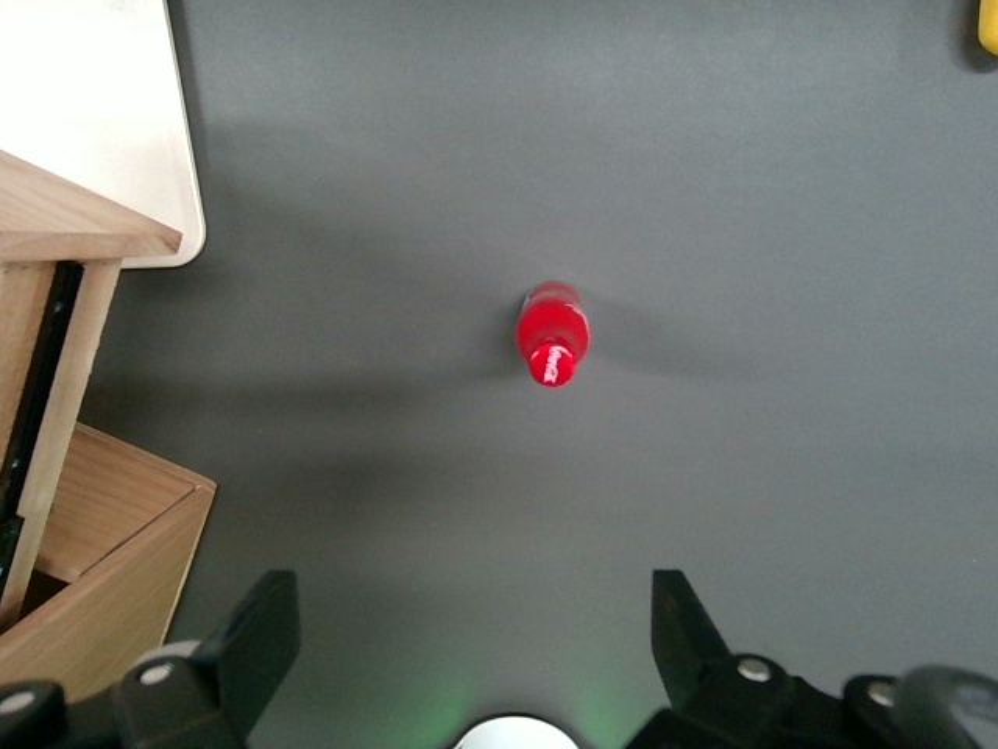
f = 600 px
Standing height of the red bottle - 19 cm
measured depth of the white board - 50 cm
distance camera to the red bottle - 38 cm
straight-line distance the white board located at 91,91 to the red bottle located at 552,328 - 45 cm
